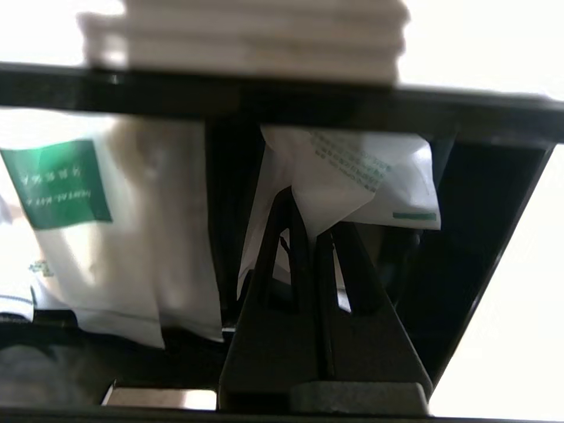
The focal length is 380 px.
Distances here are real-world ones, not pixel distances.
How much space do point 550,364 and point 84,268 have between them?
0.250m

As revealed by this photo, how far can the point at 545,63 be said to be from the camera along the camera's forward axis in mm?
71

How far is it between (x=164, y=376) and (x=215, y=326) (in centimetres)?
2.8

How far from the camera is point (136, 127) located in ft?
0.362

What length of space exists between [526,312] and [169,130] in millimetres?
199

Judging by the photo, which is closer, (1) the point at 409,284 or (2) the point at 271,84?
(2) the point at 271,84

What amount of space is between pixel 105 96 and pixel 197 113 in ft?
0.054

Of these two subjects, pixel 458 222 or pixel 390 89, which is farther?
pixel 458 222

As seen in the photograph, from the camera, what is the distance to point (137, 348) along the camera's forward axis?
15.6 centimetres

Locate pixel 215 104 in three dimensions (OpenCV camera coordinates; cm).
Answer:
(-1.2, -1.9, 6.8)

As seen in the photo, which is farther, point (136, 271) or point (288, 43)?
point (136, 271)

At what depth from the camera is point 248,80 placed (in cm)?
6.8

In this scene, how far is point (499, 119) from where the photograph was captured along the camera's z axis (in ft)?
0.243

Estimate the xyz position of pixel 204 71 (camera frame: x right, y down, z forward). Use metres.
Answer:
(-0.014, -0.025, 0.067)

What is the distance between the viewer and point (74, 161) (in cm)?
11.2

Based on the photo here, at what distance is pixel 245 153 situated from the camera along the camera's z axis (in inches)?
4.83

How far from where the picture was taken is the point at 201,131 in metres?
0.114

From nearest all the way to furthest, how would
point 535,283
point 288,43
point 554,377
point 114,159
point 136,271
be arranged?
1. point 288,43
2. point 114,159
3. point 136,271
4. point 535,283
5. point 554,377

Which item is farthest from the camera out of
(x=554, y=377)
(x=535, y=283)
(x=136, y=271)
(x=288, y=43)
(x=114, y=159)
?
(x=554, y=377)

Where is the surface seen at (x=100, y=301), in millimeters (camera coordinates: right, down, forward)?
(-71, 35, 144)

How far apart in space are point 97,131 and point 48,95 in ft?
0.149

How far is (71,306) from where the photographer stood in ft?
0.494

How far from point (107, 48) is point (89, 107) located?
1.1 cm
